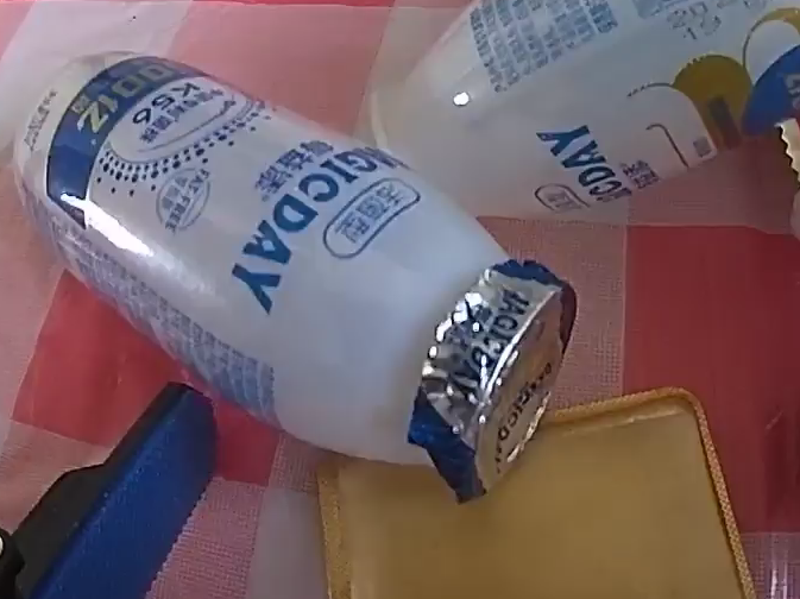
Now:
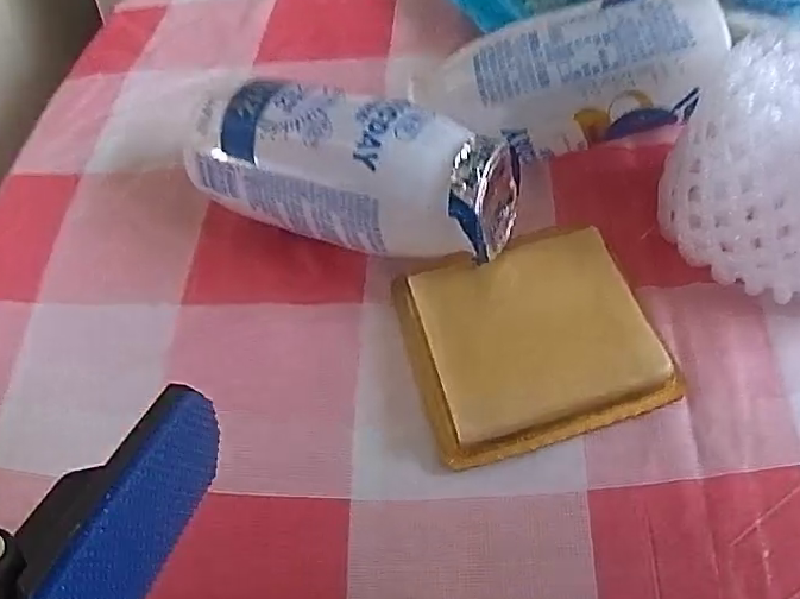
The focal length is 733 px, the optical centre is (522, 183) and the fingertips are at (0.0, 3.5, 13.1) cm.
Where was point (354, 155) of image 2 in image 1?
[237, 266]
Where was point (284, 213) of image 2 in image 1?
[128, 321]
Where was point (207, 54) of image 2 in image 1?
out of view
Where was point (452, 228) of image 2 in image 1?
[414, 453]
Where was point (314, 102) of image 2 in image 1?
[196, 129]
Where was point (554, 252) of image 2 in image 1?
[606, 456]
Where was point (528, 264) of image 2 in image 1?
[556, 484]
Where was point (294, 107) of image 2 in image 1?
[160, 134]
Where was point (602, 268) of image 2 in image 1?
[691, 502]
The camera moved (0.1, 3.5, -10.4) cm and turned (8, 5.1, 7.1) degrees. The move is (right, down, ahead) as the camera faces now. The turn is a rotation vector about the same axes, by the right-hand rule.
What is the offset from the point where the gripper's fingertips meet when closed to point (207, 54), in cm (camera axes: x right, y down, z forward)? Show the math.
Same point in image 1: out of view, so can't triangulate
Depth by eye ≈ 28.2 cm
Right of the camera ≈ -13.1 cm
Down from the camera ≈ -5.4 cm
From the fingertips = (right, down, depth) - fingertips = (-13.1, -5.4, 28.2) - (0.0, 3.5, 13.1) = (-13.1, -8.9, 15.1) cm
Would the fingertips close on that exact spot? no
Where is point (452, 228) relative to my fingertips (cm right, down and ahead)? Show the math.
Same point in image 1: (414, 453)
Lens distortion: large, but it mostly cancels out here
Without the rotation = (414, 453) rotated by (-8, -5.1, -7.1) degrees = (381, 599)
Disparity in y = 599 - 228 = 371 px
Pixels from centre = 599 - 183 = 416 px
Depth = (focal length × move down - pixels from centre × move ahead) / disparity = (733 × 3.5 - 416 × (-10.4)) / 371 = (2565.5 - (-4326.4)) / 371 = 6891.9 / 371 = 18.6 cm
Right of the camera = (x - centre x) × depth / focal length = (452 - 522) × 18.6 / 733 = -1.8 cm
Down from the camera = (y - centre y) × depth / focal length = (228 - 183) × 18.6 / 733 = 1.1 cm
From the fingertips = (right, down, depth) - fingertips = (-1.8, 1.1, 18.6) - (0.0, 3.5, 13.1) = (-1.8, -2.4, 5.5) cm
Would the fingertips close on that exact spot? no
